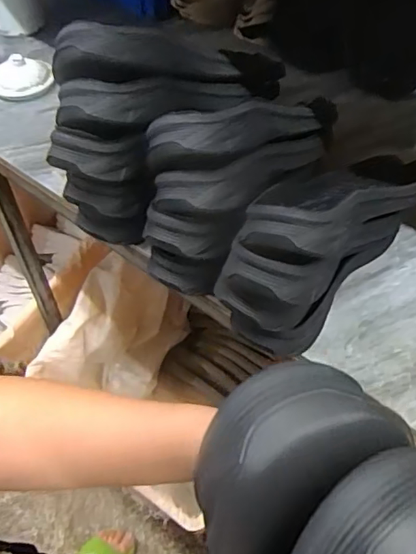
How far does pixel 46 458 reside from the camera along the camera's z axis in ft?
1.253

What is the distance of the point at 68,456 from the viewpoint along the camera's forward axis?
15.10 inches

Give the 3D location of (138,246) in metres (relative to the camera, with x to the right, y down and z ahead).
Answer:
(-0.081, -0.038, 0.644)

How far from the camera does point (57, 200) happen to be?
722 millimetres

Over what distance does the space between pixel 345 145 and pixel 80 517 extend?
113.3 cm

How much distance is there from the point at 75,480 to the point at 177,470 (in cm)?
7.6

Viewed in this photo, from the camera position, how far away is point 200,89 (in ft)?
1.977

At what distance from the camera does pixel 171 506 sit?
0.922 meters

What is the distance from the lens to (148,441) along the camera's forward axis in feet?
1.247

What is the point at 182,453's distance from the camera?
0.373 m

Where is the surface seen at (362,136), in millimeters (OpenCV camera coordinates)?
(236, -214, 775)

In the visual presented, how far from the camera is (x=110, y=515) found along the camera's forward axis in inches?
53.06

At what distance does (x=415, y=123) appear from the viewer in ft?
2.625

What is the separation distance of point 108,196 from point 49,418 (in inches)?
10.55

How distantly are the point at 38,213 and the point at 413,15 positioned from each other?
1173 millimetres

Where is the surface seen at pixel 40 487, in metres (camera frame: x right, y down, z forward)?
(-0.120, 0.153, 0.397)
